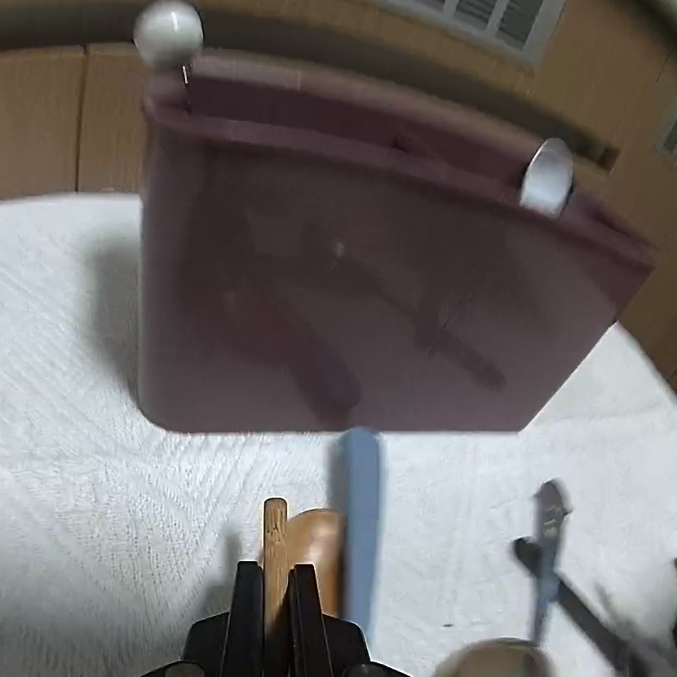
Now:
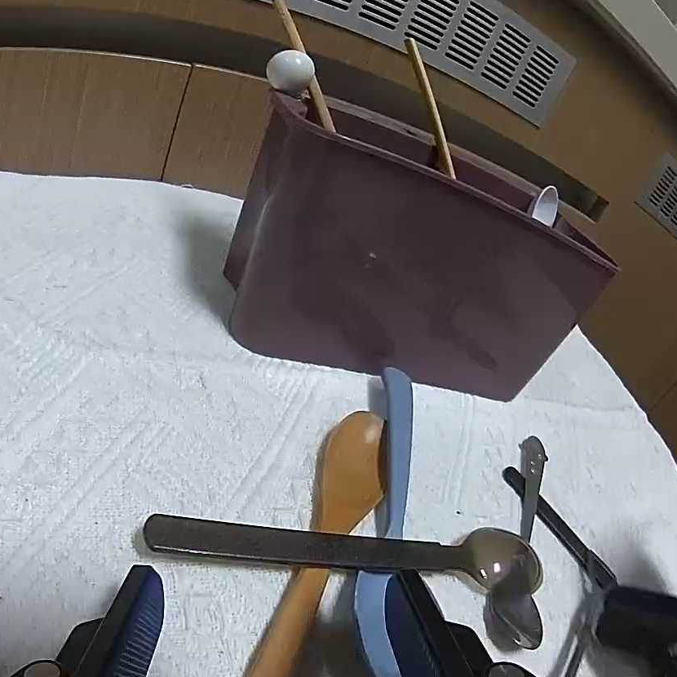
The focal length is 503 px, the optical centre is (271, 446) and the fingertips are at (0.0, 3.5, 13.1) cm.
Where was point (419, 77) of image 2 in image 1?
[373, 26]
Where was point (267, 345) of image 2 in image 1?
[187, 417]
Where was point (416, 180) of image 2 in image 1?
[347, 172]
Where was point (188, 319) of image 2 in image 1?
[85, 394]
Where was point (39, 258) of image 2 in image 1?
out of view
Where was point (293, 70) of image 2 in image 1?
[170, 41]
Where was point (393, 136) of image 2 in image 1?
[338, 105]
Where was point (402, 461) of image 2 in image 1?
[363, 577]
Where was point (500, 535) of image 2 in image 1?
[500, 648]
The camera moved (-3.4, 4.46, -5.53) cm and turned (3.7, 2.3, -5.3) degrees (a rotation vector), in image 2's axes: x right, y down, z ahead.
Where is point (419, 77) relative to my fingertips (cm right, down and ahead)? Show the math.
In image 1: (373, 26)
Lens distortion: too large to triangulate
Depth ≈ 19.6 cm
Right of the camera ≈ 7.5 cm
Down from the camera ≈ -18.7 cm
Offset = (right, down, depth) - fingertips = (7.5, -18.7, 19.6) - (0.0, 3.5, 13.1) = (7.5, -22.2, 6.5) cm
If I closed now, would that point be between the fingertips? no
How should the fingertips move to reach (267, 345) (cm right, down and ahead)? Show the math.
In image 1: (187, 417)
Lens distortion: small
Without the rotation = (187, 417) rotated by (-3.7, -2.3, 5.3) degrees = (168, 441)
Shift in x = 168 - 267 = -99 px
Pixels from centre = 168 - 271 = -103 px
Depth = (focal length × move right - pixels from centre × move ahead) / shift = (503 × (-3.4) - (-103) × (-5.53)) / (-99) = (-1710.2 - 569.59) / (-99) = -2279.79 / (-99) = 23.0 cm
Right of the camera = (x - centre x) × depth / focal length = (267 - 271) × 23.0 / 503 = -0.2 cm
Down from the camera = (y - centre y) × depth / focal length = (345 - 446) × 23.0 / 503 = -4.6 cm
Offset = (right, down, depth) - fingertips = (-0.2, -4.6, 23.0) - (0.0, 3.5, 13.1) = (-0.2, -8.1, 9.9) cm
If I closed now, would that point be between the fingertips? no
